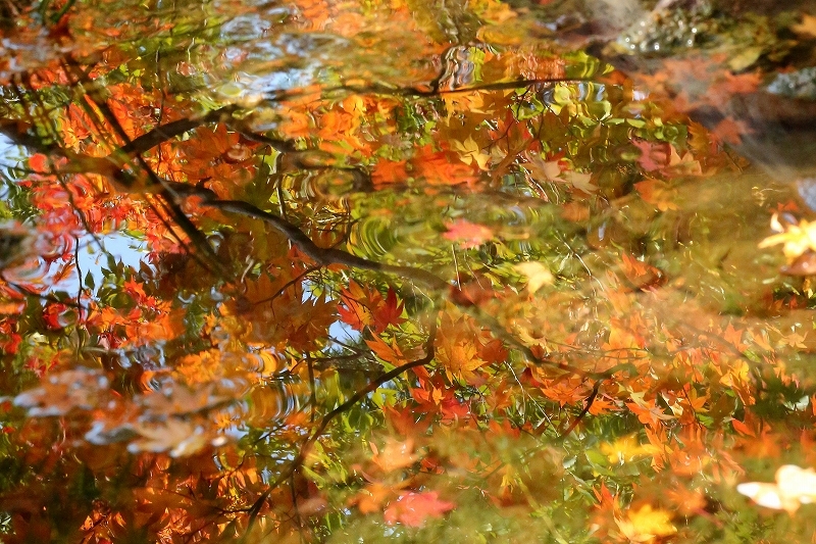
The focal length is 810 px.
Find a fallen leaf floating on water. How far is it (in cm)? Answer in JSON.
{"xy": [467, 234], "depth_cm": 84.0}
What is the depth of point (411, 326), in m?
0.835
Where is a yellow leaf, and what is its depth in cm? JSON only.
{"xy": [647, 525], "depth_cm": 79.2}
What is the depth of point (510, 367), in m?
0.827
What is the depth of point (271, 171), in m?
0.834
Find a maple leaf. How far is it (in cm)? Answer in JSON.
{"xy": [169, 437], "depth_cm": 77.5}
